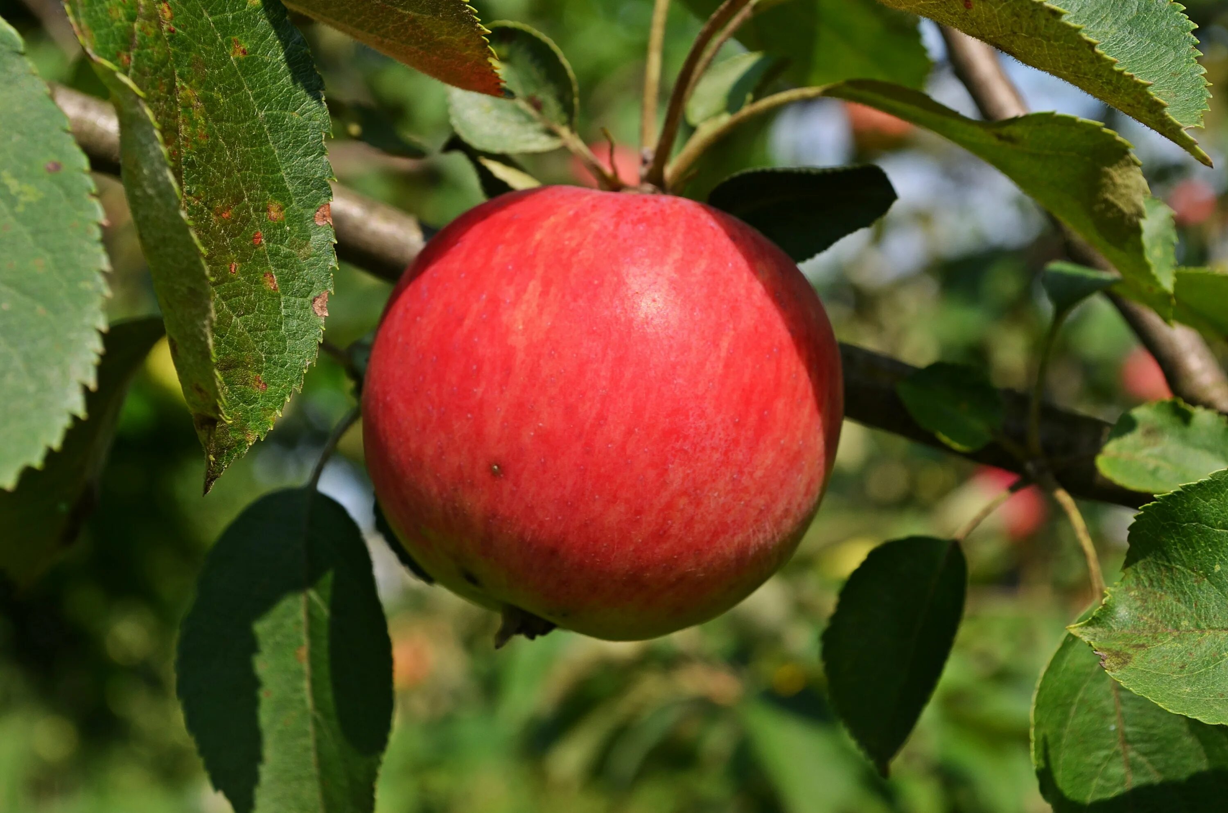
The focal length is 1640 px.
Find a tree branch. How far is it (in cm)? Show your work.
Location: (865, 367)
Endpoints: (54, 95), (1145, 500)
Apparent span = sqrt((1145 - 54)^2 + (500 - 95)^2) = 1164 px
Real span: about 20.6 cm
Depth = focal length * real span / apparent span = 1640 * 20.6 / 1164 = 29.0 cm
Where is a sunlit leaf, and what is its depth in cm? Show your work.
Location: (527, 101)
Endpoints: (486, 151), (551, 42)
Apparent span = sqrt((551 - 486)^2 + (151 - 42)^2) = 127 px
Real span: about 2.1 cm
Depth = focal length * real span / apparent span = 1640 * 2.1 / 127 = 27.1 cm
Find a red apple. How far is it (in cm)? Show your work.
Location: (602, 408)
Endpoints: (362, 397), (838, 423)
Apparent span = sqrt((838 - 362)^2 + (423 - 397)^2) = 477 px
Real span: about 6.7 cm
Depth = focal length * real span / apparent span = 1640 * 6.7 / 477 = 23.0 cm
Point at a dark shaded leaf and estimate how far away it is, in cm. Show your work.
Location: (894, 638)
Endpoints: (862, 746), (926, 537)
Apparent span = sqrt((926 - 862)^2 + (746 - 537)^2) = 219 px
Real span: about 3.6 cm
Depth = focal length * real span / apparent span = 1640 * 3.6 / 219 = 27.0 cm
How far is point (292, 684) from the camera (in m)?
0.267
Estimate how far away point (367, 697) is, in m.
0.265
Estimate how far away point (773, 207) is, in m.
0.272
